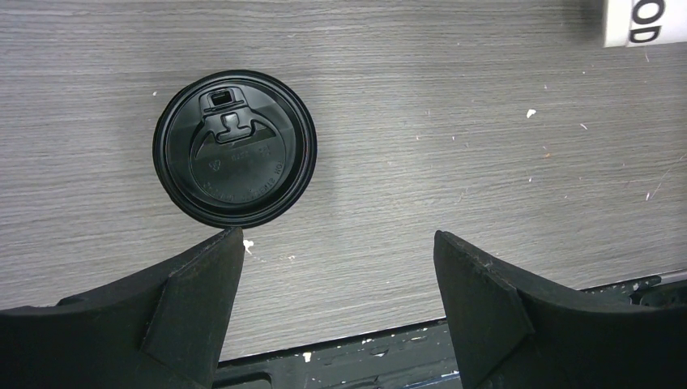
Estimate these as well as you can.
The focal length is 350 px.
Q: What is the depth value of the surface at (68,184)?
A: Approximately 241 mm.
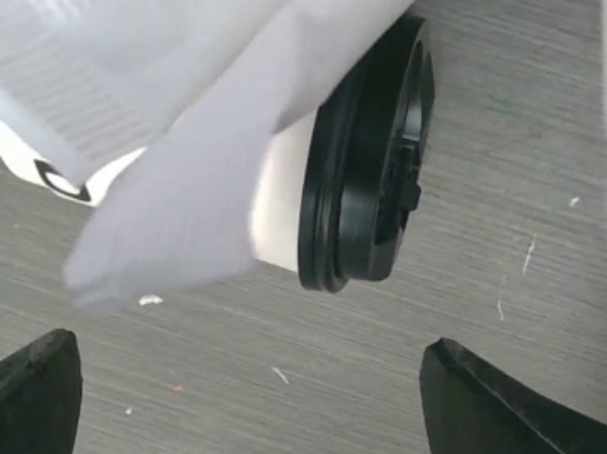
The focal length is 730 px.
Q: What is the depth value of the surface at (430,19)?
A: Approximately 245 mm.
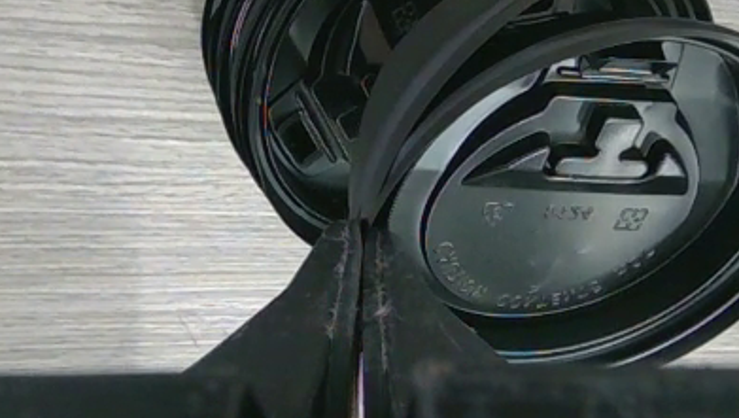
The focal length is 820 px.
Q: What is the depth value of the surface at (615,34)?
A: Approximately 134 mm.
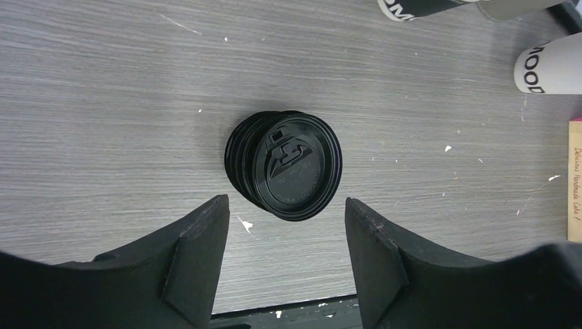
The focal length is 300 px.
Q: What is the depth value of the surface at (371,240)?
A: Approximately 100 mm.
